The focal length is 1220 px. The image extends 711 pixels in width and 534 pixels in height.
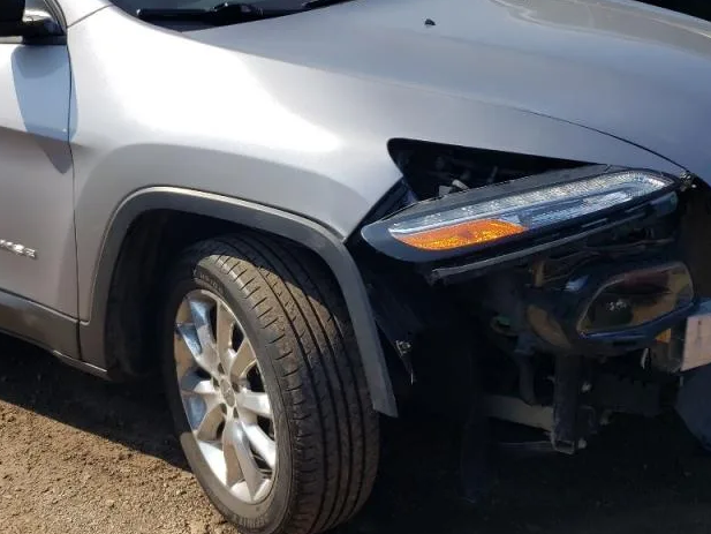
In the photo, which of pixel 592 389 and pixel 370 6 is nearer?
pixel 592 389

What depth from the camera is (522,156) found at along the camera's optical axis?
2715mm

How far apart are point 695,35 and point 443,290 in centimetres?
125

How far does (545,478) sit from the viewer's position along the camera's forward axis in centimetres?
352

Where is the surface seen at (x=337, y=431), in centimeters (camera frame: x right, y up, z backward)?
(-4, -38, -285)

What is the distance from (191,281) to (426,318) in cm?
64

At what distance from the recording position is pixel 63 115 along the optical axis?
10.2 ft

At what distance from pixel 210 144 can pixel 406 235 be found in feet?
1.92

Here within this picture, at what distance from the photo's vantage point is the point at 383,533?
3.25 meters

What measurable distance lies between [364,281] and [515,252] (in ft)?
1.12

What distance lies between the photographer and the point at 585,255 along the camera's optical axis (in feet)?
8.67

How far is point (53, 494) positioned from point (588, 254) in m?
1.70

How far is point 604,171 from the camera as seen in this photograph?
267cm

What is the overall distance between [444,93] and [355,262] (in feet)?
1.49

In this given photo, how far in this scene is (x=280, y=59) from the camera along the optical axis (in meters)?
2.91

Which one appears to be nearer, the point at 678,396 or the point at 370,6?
the point at 678,396

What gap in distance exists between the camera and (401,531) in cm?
326

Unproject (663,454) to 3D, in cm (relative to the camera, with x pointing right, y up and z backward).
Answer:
(88, -54, -362)

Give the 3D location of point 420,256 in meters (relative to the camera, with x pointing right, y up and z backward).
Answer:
(0.13, 0.02, -2.53)

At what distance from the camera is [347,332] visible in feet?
9.24

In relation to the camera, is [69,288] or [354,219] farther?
[69,288]
